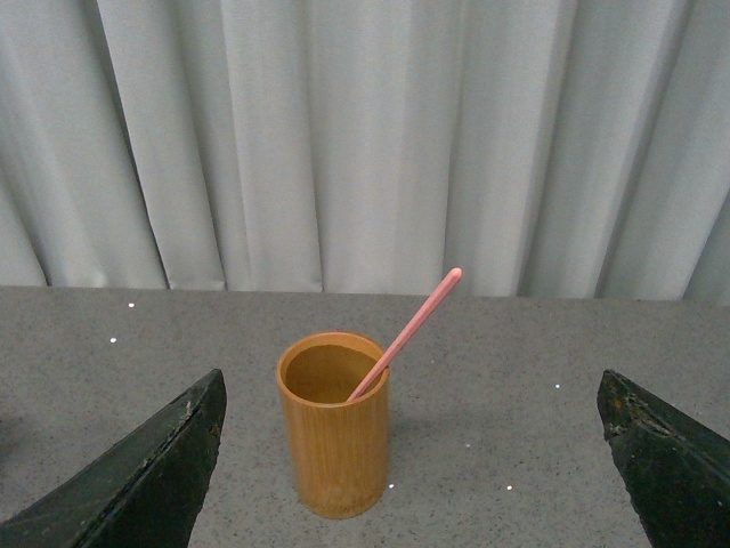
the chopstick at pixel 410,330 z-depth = 300 millimeters
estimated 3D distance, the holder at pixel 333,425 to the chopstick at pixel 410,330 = 81 millimeters
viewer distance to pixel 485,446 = 416 millimeters
